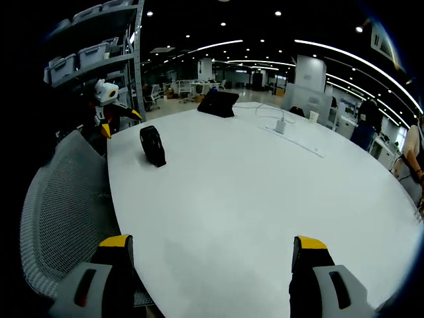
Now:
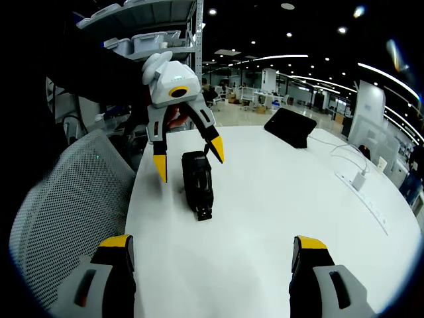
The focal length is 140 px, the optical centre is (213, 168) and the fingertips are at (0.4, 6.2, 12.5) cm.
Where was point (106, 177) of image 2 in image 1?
[87, 164]
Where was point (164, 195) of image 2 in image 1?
[132, 163]
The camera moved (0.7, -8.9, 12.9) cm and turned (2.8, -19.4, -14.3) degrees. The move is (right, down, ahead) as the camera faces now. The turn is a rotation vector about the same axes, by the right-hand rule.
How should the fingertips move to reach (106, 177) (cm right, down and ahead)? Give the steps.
In image 1: (87, 164)
Lens distortion: too large to triangulate
Depth ≈ 24.2 cm
Right of the camera ≈ -23.1 cm
Down from the camera ≈ 2.0 cm
From the fingertips = (right, down, depth) - fingertips = (-23.1, 2.0, 24.2) - (0.4, 6.2, 12.5) = (-23.5, -4.2, 11.7) cm
Between the fingers? no
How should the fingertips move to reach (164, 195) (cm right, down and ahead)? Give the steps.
In image 1: (132, 163)
Lens distortion: too large to triangulate
Depth ≈ 26.9 cm
Right of the camera ≈ -9.8 cm
Down from the camera ≈ 5.3 cm
From the fingertips = (right, down, depth) - fingertips = (-9.8, 5.3, 26.9) - (0.4, 6.2, 12.5) = (-10.2, -0.9, 14.4) cm
Between the fingers? no
